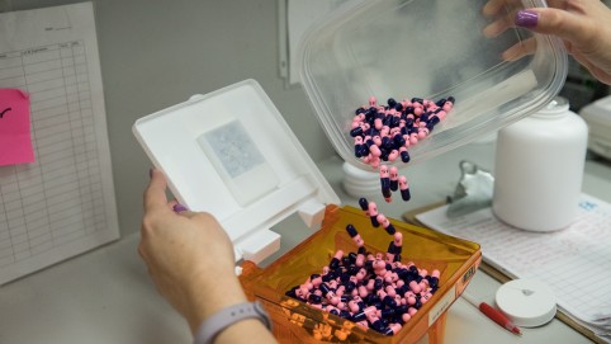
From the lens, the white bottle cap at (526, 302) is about 0.877 metres away.
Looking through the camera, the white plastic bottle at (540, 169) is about 0.966 metres away.
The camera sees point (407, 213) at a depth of 1.038 metres.
